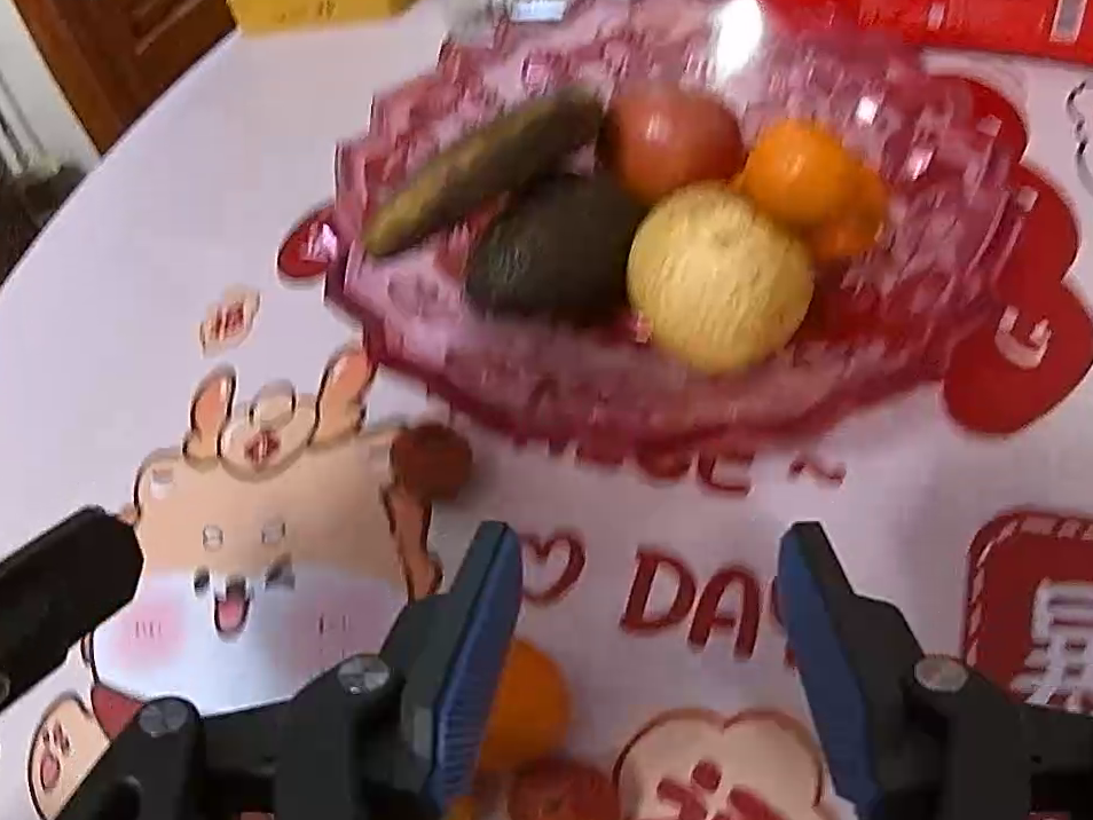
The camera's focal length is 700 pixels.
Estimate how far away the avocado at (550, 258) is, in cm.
27.2
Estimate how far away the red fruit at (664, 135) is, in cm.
30.6
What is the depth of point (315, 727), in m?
0.066
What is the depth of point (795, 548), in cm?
11.0
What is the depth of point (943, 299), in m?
0.221
